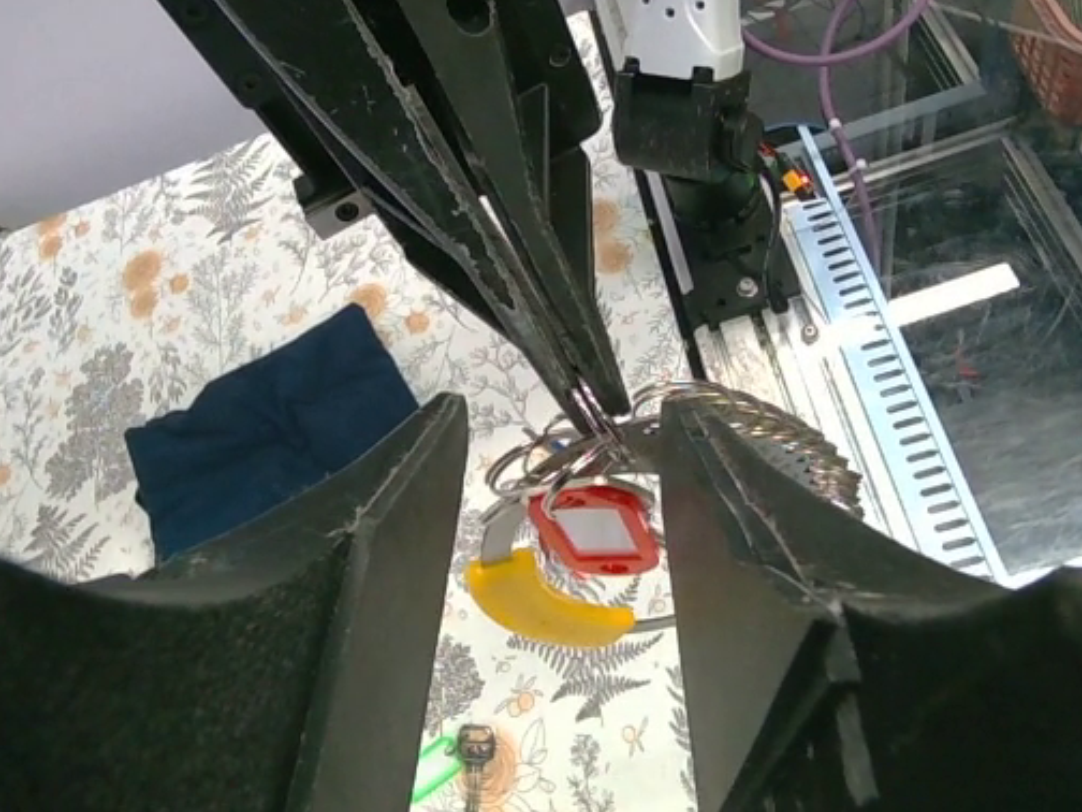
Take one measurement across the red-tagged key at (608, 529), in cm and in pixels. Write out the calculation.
True size ≈ 2.3 cm
Edges: (537, 529), (649, 529)
Size in pixels = 649 - 537 = 112 px
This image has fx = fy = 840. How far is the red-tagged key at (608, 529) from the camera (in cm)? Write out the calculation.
Distance = focal length · true size / size in pixels = 840 · 2.3 / 112 = 17.2 cm
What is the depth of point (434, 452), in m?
0.118
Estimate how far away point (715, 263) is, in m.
0.599
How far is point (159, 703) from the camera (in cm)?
4.9
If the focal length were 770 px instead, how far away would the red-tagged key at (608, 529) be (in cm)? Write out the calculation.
Distance = focal length · true size / size in pixels = 770 · 2.3 / 112 = 15.8 cm
